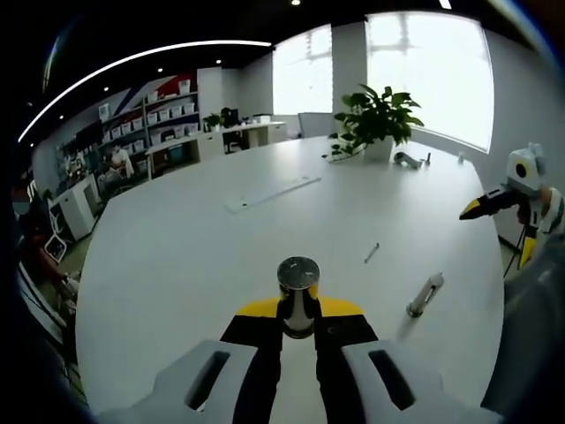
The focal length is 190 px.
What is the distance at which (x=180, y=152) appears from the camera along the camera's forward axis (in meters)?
3.669

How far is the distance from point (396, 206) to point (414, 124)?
7.033 feet

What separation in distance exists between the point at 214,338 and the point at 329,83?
11.055 feet

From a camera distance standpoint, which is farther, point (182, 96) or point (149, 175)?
point (182, 96)

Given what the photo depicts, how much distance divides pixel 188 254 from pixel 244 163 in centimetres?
54.6

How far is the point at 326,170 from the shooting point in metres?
0.639

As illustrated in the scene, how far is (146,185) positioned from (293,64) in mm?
3646

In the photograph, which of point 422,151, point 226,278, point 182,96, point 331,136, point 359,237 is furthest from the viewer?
point 182,96

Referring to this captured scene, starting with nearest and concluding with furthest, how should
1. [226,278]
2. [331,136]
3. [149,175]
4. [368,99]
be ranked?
[226,278] < [368,99] < [331,136] < [149,175]

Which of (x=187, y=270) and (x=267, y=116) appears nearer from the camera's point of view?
(x=187, y=270)

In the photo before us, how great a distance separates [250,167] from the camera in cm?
69.7

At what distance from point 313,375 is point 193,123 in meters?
5.197

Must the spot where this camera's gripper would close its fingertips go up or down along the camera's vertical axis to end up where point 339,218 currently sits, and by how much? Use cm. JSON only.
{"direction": "up", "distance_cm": 5.3}

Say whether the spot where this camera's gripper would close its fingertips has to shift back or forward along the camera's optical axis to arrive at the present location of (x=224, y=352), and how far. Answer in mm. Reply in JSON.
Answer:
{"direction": "back", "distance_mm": 64}

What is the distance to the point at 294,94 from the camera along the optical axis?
3.158 meters

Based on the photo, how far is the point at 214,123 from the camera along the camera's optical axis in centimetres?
264.4

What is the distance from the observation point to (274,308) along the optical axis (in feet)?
0.307

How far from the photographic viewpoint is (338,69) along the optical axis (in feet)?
7.104

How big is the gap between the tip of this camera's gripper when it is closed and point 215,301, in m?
0.161

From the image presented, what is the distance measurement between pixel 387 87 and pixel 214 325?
0.988 meters

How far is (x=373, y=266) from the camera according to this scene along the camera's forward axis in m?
0.266

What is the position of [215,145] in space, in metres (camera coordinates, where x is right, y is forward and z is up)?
(-1.168, 2.438, 1.041)

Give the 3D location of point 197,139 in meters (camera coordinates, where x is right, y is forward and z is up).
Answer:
(-1.404, 2.256, 1.104)

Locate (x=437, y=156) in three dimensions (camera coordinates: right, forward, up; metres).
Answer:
(1.059, 1.049, 0.443)

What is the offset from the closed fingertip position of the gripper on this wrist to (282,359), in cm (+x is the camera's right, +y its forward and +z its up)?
(-1.7, 4.0, -9.4)

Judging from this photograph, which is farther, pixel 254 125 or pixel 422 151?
pixel 254 125

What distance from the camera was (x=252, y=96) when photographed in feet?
13.410
